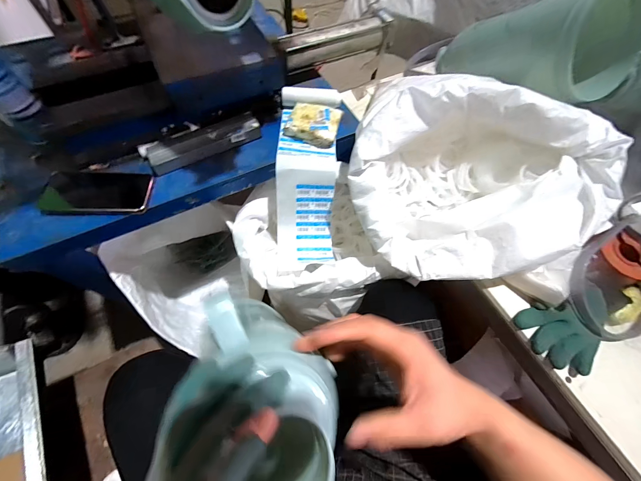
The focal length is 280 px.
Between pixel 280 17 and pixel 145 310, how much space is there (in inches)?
54.99

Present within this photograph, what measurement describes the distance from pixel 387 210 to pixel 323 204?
0.131 metres

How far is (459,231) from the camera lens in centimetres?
46.4

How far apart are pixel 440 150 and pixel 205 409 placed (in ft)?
1.859

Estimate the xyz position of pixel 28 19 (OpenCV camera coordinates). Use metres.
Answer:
(-1.299, -0.985, 1.225)

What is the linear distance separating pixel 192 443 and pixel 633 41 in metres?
0.768

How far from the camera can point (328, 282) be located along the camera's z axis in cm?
50.6

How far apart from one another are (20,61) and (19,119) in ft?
0.845

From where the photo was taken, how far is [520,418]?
25.9cm

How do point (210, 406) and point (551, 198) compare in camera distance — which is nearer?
point (210, 406)

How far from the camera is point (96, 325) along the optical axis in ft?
3.295

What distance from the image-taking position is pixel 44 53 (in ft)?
2.021

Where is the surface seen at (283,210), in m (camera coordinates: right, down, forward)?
(-0.073, -0.059, 0.547)

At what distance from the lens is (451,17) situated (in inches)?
31.22

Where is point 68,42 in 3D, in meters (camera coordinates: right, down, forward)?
(-0.576, -0.451, 0.629)

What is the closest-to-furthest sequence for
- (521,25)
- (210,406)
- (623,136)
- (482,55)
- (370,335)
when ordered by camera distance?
1. (210,406)
2. (370,335)
3. (623,136)
4. (521,25)
5. (482,55)

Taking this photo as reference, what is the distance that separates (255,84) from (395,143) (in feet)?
0.910

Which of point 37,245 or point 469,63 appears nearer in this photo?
point 37,245

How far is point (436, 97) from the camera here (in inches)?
16.94

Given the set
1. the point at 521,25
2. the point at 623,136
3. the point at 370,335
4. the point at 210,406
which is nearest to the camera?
the point at 210,406

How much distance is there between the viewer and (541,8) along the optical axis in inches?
17.59

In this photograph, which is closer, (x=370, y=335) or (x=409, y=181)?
(x=370, y=335)

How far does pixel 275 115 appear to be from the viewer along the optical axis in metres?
0.574
